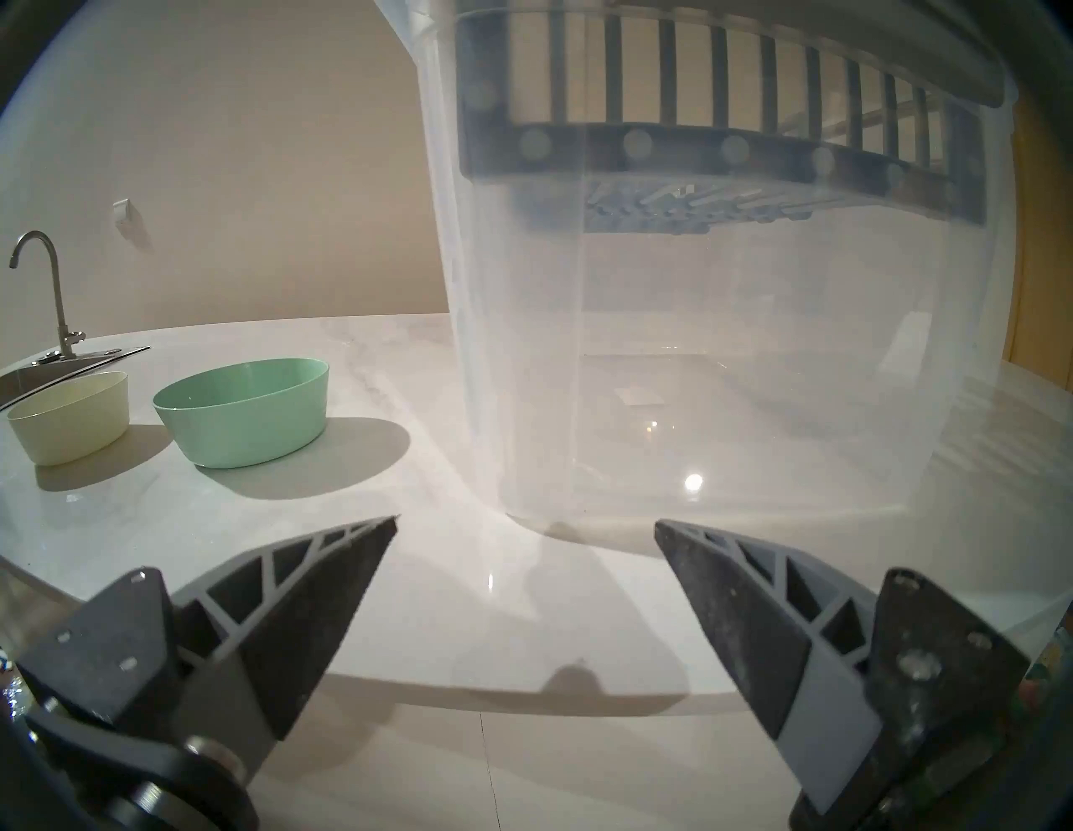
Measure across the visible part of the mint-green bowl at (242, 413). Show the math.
Actual size ~ 9.9 cm
Edges: (167, 428), (327, 399)
Apparent size = sqrt((327 - 167)**2 + (428 - 399)**2) = 163 px
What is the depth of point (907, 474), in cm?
18.0
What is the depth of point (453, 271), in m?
0.145
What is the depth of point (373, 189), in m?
1.060
